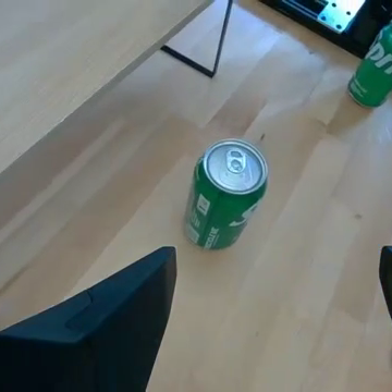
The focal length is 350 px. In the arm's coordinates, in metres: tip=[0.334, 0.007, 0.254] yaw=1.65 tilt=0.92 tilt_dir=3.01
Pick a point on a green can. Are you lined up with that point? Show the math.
Green can: pixel (224, 196)
Spot straight below the gripper: (179, 361)
Error right in the image ≈ 0.014 m
Error up in the image ≈ 0.108 m
Image right, in the arm's axes = (cos(yaw), sin(yaw)) = (cos(1.65), sin(1.65)) = (-0.079, 0.997)
Image up, in the arm's axes = (-sin(yaw), cos(yaw)) = (-0.997, -0.079)
Move = error right × image right + error up × image up = 0.014 × (-0.079, 0.997) + 0.108 × (-0.997, -0.079) = (-0.109, 0.005) m
New position = tip + move = (0.334, 0.007) + (-0.109, 0.005) = (0.225, 0.012) m
Distance to move = √((-0.109)² + 0.005²) = 0.109 m
Lined up (within 0.02 m)? 0.109 ≥ 0.02, so no
